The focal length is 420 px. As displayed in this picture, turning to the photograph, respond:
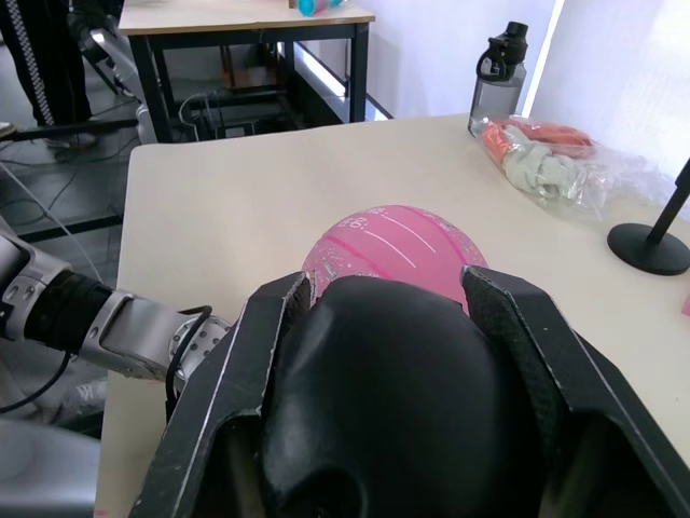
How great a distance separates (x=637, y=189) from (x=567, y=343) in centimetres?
70.6

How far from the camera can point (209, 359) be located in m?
0.065

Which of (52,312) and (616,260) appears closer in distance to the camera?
(52,312)

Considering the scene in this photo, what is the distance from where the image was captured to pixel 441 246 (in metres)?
0.320

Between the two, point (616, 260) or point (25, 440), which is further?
point (616, 260)

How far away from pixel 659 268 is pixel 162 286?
0.636m

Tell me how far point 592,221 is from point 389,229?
45.5 centimetres

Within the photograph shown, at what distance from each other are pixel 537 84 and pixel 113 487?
1.040 metres

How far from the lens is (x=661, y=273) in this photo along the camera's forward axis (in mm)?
545

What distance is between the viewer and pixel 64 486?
1.458ft

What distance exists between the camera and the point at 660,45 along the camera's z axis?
2.259 feet

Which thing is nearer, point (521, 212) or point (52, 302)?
point (52, 302)

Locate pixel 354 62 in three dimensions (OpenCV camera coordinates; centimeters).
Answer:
(2.3, -71.3, 153.4)

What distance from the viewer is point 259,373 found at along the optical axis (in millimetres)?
62

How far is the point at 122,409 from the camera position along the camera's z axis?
0.384 m

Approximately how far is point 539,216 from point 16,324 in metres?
0.645

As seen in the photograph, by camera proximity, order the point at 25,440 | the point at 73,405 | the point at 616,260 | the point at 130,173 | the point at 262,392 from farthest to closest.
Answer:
1. the point at 73,405
2. the point at 130,173
3. the point at 616,260
4. the point at 25,440
5. the point at 262,392

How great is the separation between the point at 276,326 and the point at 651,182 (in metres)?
0.746

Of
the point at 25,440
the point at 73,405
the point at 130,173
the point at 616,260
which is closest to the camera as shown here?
the point at 25,440

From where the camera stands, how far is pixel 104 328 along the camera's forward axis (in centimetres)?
32.2

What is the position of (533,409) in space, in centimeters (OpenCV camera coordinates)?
(2.8, 2.3, 6.3)

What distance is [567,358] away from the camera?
61mm

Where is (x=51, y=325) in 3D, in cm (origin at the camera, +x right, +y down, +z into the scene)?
(-22.6, 5.2, 31.5)
